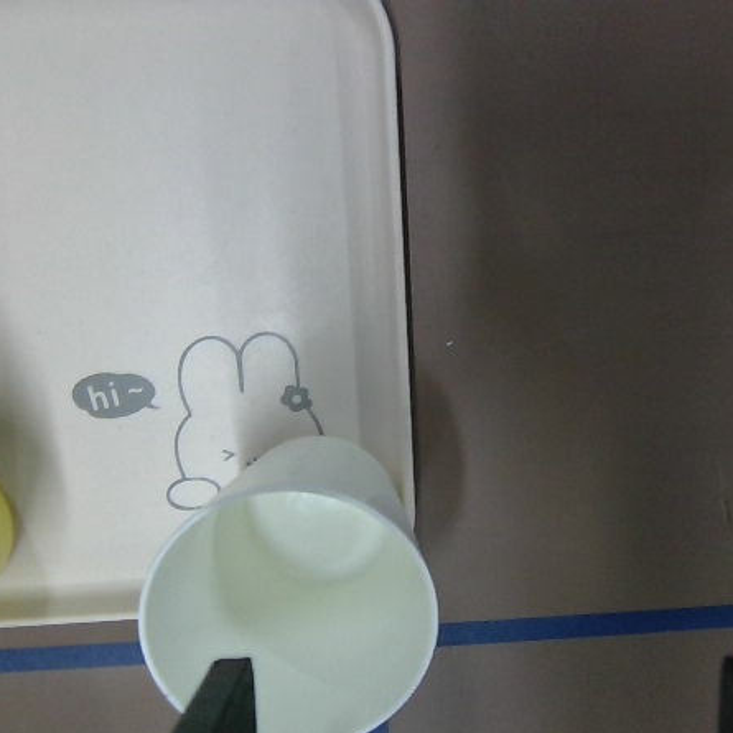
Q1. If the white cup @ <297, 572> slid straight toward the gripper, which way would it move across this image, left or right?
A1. right

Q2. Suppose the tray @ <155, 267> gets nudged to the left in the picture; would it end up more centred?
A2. no

